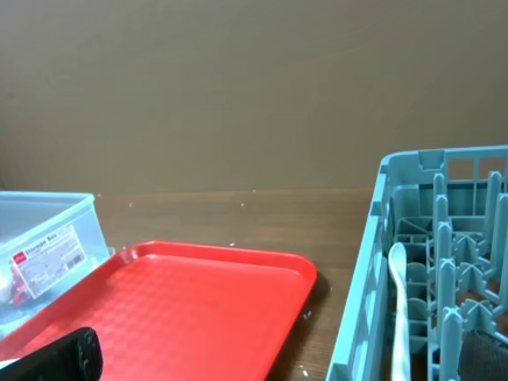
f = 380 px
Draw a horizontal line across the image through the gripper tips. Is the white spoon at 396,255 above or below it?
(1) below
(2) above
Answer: (2)
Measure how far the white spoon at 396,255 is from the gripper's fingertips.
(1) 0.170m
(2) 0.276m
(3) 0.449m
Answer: (2)
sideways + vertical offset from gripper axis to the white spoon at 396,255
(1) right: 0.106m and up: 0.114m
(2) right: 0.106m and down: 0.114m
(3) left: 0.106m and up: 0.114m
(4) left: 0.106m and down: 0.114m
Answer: (2)
